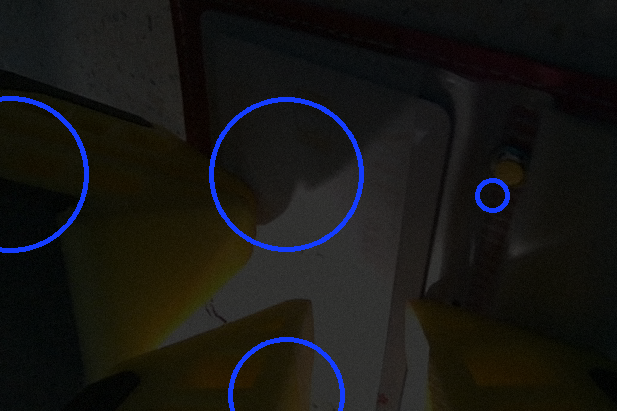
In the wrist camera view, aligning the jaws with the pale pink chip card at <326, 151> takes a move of 0.7 centimeters left and 3.1 centimeters up.
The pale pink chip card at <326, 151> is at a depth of 9.1 centimeters.
